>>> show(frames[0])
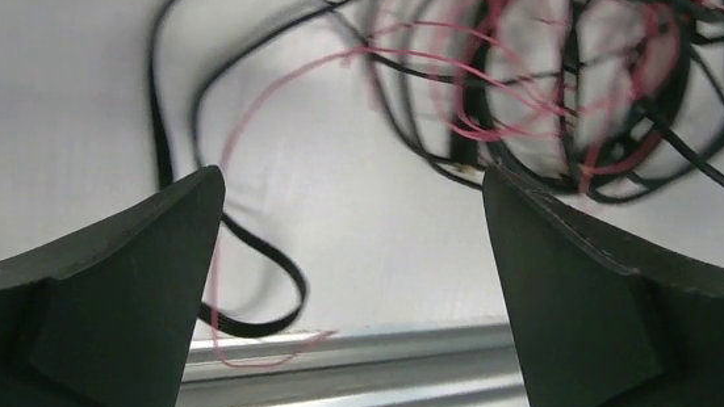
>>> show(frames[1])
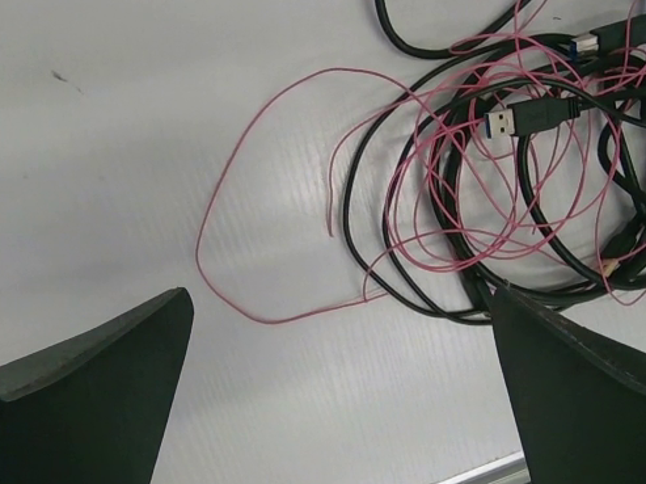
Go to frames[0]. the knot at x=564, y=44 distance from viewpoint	26 cm
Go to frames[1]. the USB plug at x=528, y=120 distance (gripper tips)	15 cm
